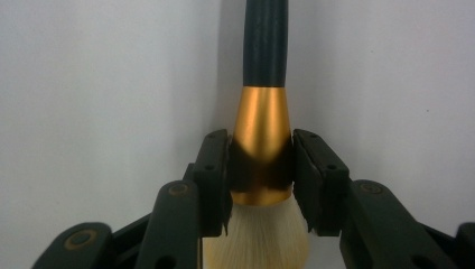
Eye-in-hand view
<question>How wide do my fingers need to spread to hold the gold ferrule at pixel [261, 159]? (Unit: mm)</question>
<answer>I'd put it at 22 mm.</answer>
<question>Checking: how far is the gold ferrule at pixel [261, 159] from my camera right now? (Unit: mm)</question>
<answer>I'd say 83 mm.</answer>
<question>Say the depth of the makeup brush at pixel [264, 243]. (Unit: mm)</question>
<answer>About 85 mm.</answer>
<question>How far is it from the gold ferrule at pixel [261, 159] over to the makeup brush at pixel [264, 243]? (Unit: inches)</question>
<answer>1.2 in</answer>
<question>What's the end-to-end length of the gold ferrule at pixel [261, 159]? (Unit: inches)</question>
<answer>Estimated 1.6 in.</answer>
